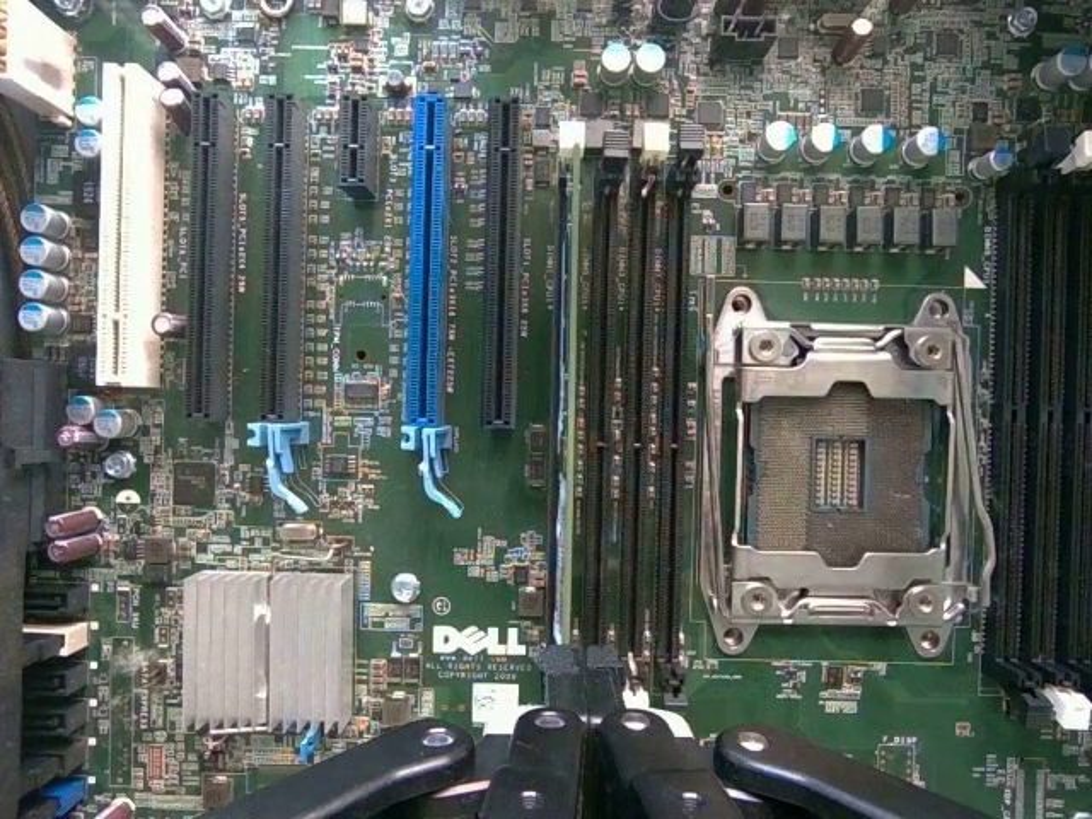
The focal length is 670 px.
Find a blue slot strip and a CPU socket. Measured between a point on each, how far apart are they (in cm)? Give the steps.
Blue slot strip: pixel (427, 435), depth ~ 18.0 cm
CPU socket: pixel (840, 478), depth ~ 18.9 cm
Difference in the image plane ~ 11.6 cm
Depth difference = 18.9 - 18.0 = 0.9 cm
Total distance = sqrt(difference in the image plane**2 + depth difference**2) = sqrt(11.6**2 + 0.9**2) = 11.6 cm
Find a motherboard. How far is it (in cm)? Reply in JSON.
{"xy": [461, 342], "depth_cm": 19.2}
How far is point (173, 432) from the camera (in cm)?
19.3
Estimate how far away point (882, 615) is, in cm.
18.7
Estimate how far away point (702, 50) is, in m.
0.19
